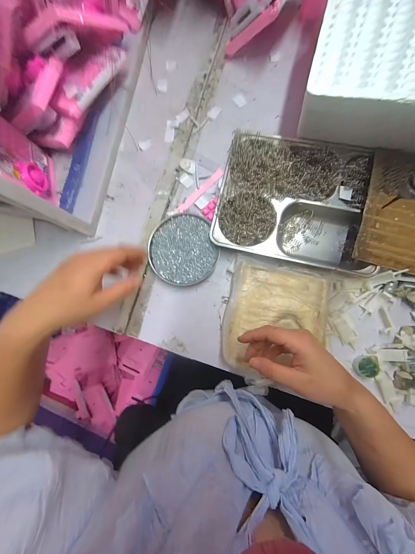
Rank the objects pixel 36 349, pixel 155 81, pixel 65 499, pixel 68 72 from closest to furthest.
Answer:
1. pixel 65 499
2. pixel 36 349
3. pixel 68 72
4. pixel 155 81

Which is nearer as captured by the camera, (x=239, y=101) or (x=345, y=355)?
(x=345, y=355)

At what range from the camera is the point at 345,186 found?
0.381m

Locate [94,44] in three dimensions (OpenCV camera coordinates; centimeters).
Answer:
(-22.0, -45.2, 42.8)

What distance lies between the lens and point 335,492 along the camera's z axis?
21.4cm

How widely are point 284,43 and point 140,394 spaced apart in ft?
3.576

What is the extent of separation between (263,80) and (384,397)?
631 mm

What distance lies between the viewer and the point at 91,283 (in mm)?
250

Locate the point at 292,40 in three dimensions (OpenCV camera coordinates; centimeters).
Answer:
(17.5, -48.4, 45.0)

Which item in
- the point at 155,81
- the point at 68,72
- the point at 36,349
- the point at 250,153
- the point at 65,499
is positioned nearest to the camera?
the point at 65,499

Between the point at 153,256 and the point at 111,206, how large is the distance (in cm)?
15.2

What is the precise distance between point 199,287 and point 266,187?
21.4cm

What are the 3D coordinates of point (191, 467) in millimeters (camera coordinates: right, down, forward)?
(-16, 192, 222)

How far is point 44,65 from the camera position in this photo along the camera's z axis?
0.383m

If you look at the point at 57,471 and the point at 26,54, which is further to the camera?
the point at 26,54

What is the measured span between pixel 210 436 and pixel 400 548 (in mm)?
172

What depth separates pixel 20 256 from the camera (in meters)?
0.480

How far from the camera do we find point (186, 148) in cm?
45.5

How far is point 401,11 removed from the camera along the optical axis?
10.33 inches

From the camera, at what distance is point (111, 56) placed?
423mm

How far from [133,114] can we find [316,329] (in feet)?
1.849

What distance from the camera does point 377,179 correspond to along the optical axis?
1.177 ft

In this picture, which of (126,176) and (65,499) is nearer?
(65,499)
